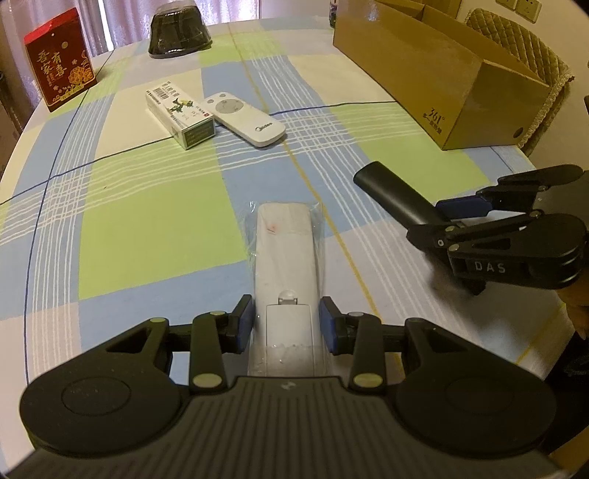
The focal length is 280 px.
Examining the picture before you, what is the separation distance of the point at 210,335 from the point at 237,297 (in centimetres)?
10.0

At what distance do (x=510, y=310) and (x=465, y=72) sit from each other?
23.9cm

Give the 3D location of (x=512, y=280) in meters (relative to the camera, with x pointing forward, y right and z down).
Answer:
(0.104, 0.115, 0.023)

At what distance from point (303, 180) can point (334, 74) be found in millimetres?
240

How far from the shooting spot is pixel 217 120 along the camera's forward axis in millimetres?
275

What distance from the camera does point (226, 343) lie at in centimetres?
10.1

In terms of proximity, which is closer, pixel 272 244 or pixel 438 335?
pixel 438 335

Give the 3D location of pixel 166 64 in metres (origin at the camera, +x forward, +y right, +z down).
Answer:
(0.378, -0.213, -0.297)

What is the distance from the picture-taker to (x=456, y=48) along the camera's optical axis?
19.9cm

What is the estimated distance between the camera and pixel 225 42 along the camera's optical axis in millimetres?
432

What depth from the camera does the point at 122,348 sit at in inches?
2.92

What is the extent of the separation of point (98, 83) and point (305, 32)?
43.6 centimetres

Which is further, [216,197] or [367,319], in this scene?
[216,197]

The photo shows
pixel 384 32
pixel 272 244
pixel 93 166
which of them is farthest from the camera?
pixel 384 32

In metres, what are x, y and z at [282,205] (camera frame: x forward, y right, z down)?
(0.192, -0.004, -0.021)

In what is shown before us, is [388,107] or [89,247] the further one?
[388,107]

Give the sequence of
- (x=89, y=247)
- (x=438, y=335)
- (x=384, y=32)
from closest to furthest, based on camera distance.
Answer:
(x=438, y=335) → (x=89, y=247) → (x=384, y=32)

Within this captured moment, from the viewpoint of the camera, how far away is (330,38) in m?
0.469

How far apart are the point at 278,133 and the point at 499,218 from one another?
0.256m

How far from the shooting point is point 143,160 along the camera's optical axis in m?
0.251

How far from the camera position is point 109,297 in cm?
17.3

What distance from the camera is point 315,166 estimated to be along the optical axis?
25.4 cm

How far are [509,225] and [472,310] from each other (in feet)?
0.305
